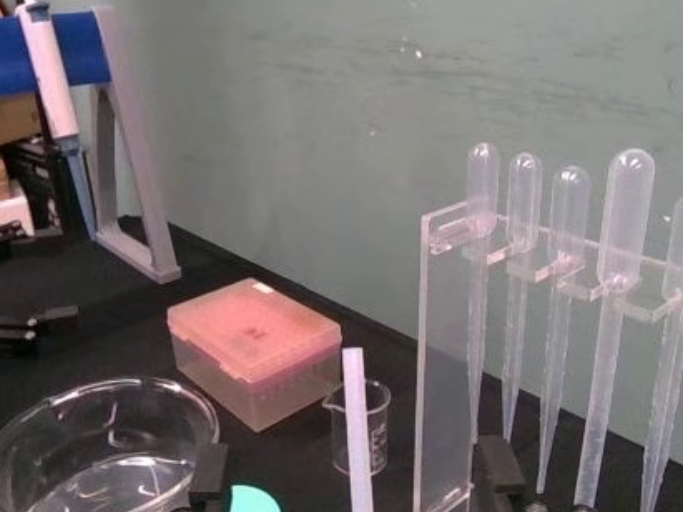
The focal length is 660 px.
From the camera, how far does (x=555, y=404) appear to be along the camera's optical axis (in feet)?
0.966

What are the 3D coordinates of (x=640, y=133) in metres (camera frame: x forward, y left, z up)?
(0.640, -0.289, 0.119)

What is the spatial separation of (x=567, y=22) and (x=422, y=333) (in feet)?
1.551

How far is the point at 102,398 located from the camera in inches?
12.11

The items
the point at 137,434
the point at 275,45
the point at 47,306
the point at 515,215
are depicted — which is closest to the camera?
the point at 515,215

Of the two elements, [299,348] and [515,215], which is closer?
[515,215]

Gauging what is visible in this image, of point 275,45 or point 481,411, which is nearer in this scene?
point 481,411

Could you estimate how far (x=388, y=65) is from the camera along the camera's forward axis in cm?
85.5

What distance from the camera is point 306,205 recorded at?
1081mm

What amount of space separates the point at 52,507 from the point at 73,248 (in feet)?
1.753

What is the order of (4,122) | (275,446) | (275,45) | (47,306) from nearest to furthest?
(275,446) < (47,306) < (275,45) < (4,122)

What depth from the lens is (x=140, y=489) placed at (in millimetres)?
308

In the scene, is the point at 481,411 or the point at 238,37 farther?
the point at 238,37

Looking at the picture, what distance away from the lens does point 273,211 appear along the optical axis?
1.162 meters

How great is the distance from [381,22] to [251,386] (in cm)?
57.4

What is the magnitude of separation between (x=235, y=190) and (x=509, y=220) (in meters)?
1.002

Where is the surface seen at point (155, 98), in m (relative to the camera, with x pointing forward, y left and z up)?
(1.371, 0.398, 0.336)

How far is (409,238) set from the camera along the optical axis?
92.3 centimetres

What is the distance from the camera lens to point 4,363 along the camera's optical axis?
547 millimetres

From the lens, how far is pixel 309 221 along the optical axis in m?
1.092

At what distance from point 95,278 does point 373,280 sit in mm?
445

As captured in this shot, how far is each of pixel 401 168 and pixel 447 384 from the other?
0.584 metres

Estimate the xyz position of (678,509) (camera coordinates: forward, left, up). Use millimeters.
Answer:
(384, -193, -145)
